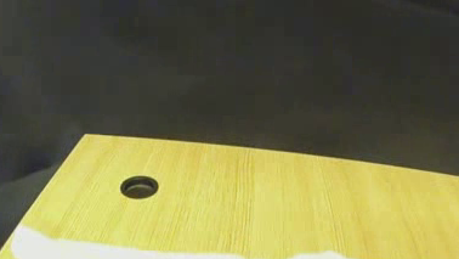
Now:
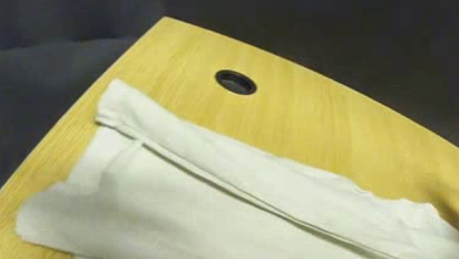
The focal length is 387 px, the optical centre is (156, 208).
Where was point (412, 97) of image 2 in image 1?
[322, 142]
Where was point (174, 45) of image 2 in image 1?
[89, 165]
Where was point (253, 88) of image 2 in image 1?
[156, 187]
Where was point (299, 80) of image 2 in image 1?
[205, 163]
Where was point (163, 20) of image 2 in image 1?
[83, 139]
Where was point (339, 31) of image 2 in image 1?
[222, 108]
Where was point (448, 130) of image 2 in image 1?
[376, 159]
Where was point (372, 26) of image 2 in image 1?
[248, 93]
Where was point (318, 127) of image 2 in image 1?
[224, 206]
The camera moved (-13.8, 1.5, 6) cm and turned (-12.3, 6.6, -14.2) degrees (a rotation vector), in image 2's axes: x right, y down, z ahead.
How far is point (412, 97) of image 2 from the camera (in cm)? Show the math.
In image 1: (322, 142)
Lens distortion: too large to triangulate
Estimated depth ≈ 40.5 cm
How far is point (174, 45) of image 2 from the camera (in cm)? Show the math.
In image 1: (89, 165)
Lens distortion: too large to triangulate
Estimated depth ≈ 41.1 cm
